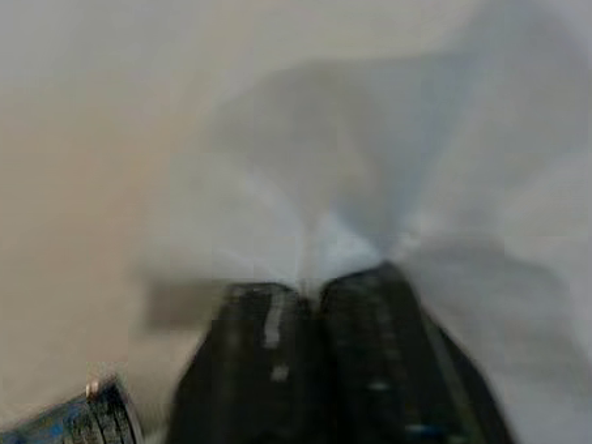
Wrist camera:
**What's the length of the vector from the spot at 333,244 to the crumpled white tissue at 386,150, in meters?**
0.019 m.

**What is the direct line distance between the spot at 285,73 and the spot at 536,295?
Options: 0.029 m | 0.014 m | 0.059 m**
0.059 m

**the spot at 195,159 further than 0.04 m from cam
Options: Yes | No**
Yes

